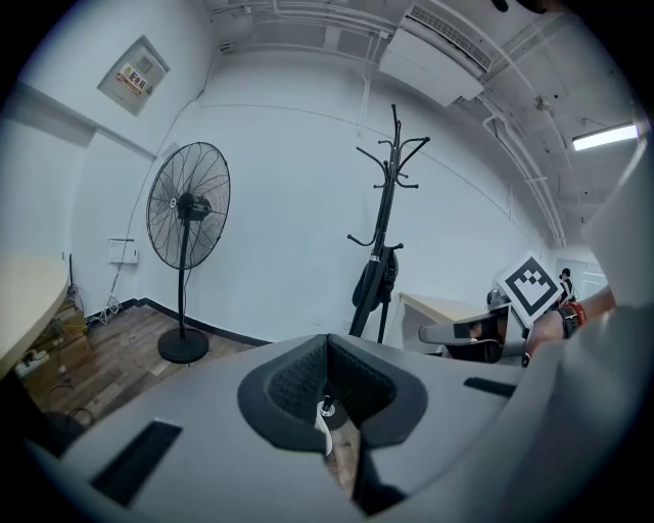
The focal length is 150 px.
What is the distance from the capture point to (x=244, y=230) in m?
1.151

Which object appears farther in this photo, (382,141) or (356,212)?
(356,212)

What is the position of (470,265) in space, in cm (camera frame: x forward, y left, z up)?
(150.1, -178.5, -7.8)

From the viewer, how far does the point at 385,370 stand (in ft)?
0.203

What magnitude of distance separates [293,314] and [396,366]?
1.306m

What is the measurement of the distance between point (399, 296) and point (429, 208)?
936mm

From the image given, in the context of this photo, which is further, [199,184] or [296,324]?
[296,324]

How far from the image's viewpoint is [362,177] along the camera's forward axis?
123.7 centimetres

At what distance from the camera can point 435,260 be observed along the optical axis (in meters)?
1.409

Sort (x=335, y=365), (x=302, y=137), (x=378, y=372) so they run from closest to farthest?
(x=378, y=372) < (x=335, y=365) < (x=302, y=137)

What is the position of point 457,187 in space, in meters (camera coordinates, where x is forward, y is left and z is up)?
(1.391, -1.533, 0.835)

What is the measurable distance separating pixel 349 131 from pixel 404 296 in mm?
1612

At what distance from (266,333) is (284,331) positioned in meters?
0.168

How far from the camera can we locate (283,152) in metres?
1.125

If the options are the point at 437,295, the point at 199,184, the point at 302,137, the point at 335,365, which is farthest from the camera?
the point at 437,295

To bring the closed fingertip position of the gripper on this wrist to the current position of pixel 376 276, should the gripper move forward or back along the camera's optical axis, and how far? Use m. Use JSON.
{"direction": "forward", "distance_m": 0.550}

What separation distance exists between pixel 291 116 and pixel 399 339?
2419 mm

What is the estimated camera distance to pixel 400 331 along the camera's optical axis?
1.422 meters

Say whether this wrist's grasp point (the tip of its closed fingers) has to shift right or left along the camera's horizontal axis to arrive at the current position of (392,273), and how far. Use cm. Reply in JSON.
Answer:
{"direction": "right", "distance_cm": 28.9}

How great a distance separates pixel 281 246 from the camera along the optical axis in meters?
1.204

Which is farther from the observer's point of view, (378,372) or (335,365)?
(335,365)

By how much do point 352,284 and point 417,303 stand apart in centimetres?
56.3

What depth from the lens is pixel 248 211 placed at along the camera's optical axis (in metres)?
1.141

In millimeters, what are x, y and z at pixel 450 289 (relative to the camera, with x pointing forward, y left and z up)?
(1467, -1411, -352)

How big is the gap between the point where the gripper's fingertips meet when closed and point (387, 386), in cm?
5.9

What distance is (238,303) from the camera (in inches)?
47.06

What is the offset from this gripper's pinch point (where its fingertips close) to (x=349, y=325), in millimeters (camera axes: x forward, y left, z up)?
(1223, -210, -554)
